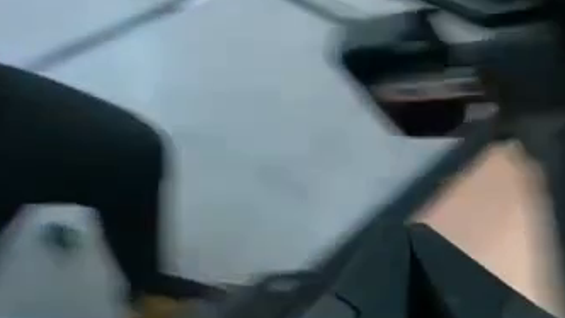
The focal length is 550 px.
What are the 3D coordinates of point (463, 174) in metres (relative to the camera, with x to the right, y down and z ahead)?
(0.138, 0.012, 0.404)

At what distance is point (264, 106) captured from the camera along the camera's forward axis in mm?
1814

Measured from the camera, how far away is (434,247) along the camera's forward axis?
8.9cm

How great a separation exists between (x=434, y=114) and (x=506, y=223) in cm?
21.4

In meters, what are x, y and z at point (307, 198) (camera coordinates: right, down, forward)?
(0.073, 0.108, 1.528)

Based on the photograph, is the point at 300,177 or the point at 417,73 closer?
the point at 417,73

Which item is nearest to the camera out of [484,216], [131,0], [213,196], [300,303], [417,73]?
[417,73]

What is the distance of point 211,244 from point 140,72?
0.822m

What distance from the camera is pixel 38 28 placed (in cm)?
222.4

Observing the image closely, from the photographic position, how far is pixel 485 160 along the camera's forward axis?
413mm

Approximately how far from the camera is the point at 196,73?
6.454 ft

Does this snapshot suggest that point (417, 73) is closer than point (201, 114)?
Yes

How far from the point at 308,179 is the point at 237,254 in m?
0.308

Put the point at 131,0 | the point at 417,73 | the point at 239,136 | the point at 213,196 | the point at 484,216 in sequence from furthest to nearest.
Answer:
the point at 131,0
the point at 239,136
the point at 213,196
the point at 484,216
the point at 417,73

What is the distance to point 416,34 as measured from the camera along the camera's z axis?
0.593ft

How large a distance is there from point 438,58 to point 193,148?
155.8 centimetres

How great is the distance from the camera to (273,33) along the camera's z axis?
211.6 cm

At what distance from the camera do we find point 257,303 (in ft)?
1.001

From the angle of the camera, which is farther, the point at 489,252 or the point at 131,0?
the point at 131,0

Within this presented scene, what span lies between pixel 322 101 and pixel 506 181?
1435mm

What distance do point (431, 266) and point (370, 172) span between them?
1514 millimetres

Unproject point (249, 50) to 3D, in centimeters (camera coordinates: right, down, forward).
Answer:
(-11.4, -39.9, 204.5)

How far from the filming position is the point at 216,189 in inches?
62.14
